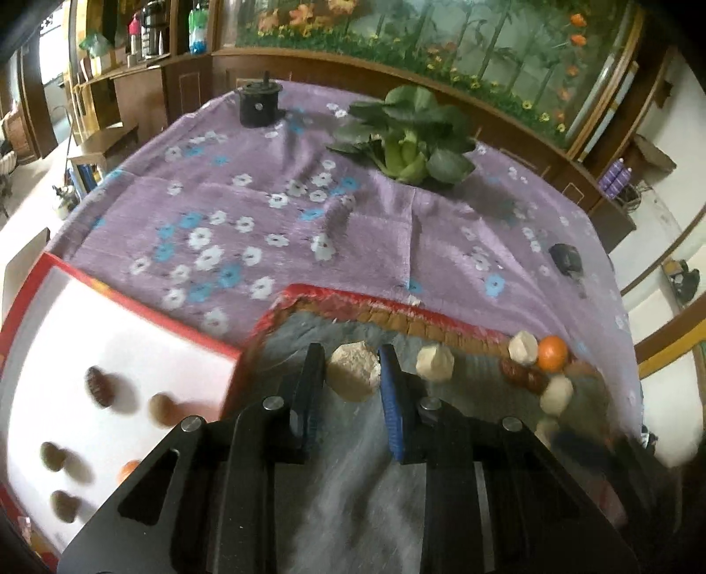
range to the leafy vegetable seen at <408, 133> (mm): 265
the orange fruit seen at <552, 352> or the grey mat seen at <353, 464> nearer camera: grey mat
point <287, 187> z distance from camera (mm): 270
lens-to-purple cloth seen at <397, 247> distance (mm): 253
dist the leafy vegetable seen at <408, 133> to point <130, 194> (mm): 330
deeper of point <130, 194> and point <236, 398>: point <130, 194>
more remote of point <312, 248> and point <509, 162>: point <509, 162>
